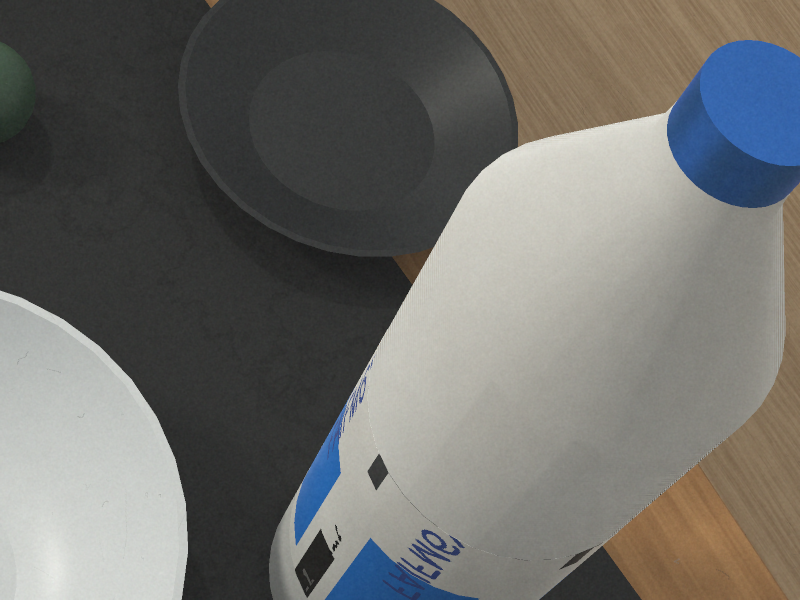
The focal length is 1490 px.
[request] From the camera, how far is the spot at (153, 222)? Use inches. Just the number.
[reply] 23.7
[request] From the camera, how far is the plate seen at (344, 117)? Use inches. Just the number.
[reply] 25.5
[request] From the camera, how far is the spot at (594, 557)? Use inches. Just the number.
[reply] 23.0
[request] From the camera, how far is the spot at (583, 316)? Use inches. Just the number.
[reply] 12.8
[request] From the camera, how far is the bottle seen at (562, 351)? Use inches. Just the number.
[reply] 13.0
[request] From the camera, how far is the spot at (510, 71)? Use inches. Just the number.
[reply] 61.5
